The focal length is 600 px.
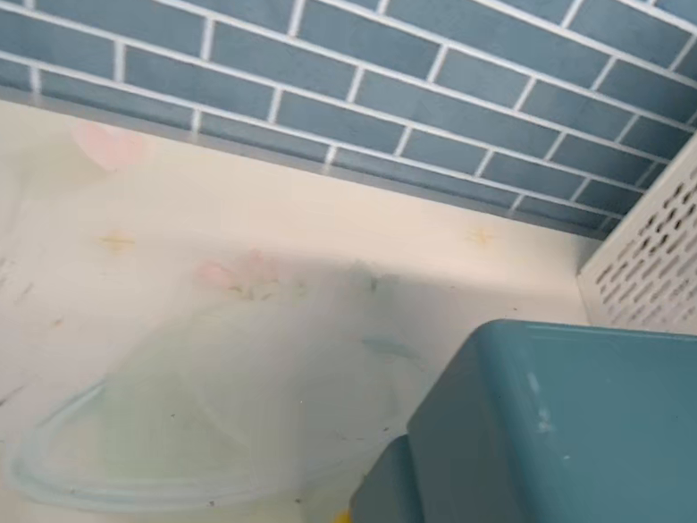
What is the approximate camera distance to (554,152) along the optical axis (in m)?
0.608

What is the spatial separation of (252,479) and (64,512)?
100 mm

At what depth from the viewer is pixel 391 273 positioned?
0.524 metres

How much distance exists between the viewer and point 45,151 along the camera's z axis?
0.494 m

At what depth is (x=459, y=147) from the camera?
602mm

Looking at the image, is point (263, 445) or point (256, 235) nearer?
point (263, 445)

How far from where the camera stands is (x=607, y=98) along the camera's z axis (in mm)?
564

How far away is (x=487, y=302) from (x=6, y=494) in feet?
1.232

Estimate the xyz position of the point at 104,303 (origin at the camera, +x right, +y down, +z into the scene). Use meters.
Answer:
(-0.158, 0.028, 0.427)

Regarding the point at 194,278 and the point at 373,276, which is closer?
the point at 194,278

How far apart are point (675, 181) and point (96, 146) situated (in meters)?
0.477

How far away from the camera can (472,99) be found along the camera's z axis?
22.27 inches

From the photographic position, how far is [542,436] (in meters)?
0.169

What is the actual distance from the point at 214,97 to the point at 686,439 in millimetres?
480

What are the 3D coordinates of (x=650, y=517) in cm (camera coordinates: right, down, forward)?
(9.0, 7.1, 16.2)

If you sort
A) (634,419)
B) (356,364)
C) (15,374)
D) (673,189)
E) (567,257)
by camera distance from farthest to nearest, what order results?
(567,257)
(673,189)
(356,364)
(15,374)
(634,419)

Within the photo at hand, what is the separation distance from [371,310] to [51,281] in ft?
0.730

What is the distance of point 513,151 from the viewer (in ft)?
1.993

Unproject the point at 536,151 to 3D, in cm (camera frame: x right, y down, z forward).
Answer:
(19.8, -10.4, 60.8)

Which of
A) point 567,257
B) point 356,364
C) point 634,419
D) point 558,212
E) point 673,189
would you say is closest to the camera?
point 634,419

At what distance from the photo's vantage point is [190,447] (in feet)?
1.246

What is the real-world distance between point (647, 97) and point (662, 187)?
10.8 centimetres
